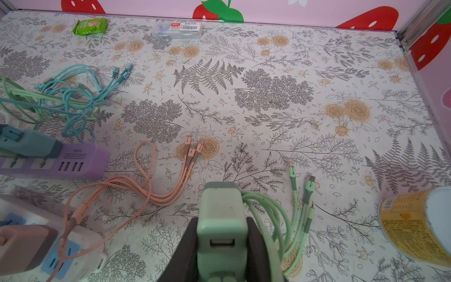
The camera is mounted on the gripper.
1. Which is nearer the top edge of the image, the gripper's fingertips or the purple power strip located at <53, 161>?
The purple power strip located at <53, 161> is closer to the top edge than the gripper's fingertips.
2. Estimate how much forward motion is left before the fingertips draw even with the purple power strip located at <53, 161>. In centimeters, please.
Roughly 14.4 cm ahead of the tips.
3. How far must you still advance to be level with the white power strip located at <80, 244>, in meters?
Looks like 0.062 m.
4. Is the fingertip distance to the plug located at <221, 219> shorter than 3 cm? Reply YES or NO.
YES.
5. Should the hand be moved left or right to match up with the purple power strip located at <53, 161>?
It's left for the purple power strip located at <53, 161>.
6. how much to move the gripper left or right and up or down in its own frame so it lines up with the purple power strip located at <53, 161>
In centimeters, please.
Aligning the claw with the purple power strip located at <53, 161> in gripper coordinates takes 26.0 cm left and 5.4 cm down.
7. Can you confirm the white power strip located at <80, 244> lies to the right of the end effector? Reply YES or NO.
NO.
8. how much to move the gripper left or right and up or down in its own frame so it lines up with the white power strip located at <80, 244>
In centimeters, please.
In the gripper's frame, pointing the fingers straight at the white power strip located at <80, 244> calls for a shift of 17.9 cm left and 11.7 cm down.
